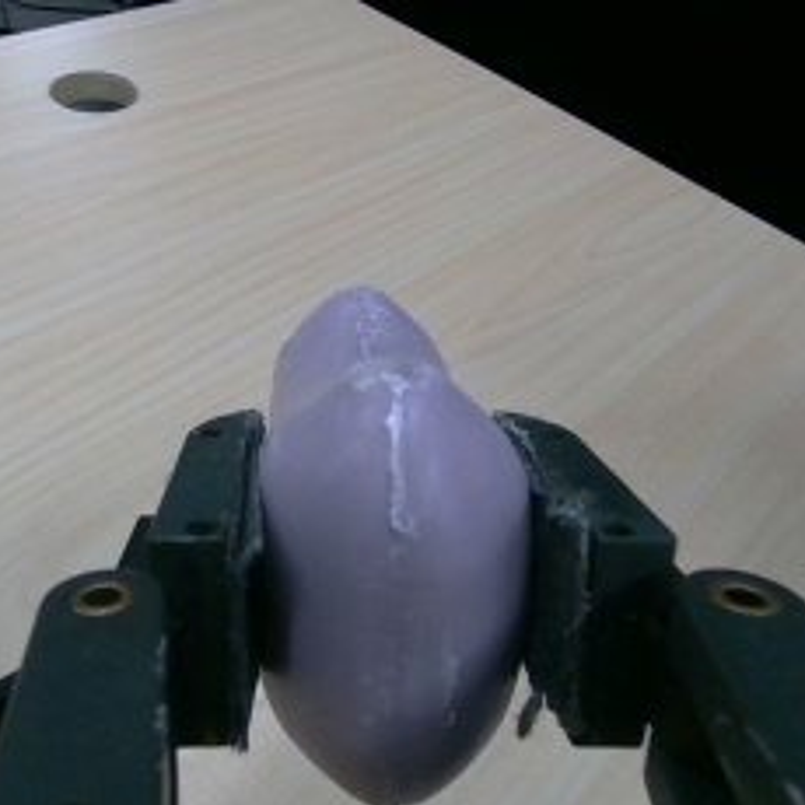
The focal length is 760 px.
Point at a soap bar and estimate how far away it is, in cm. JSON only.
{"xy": [390, 579], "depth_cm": 7.1}
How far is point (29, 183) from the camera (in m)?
0.38
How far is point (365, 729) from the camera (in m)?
0.07
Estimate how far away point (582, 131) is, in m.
0.51
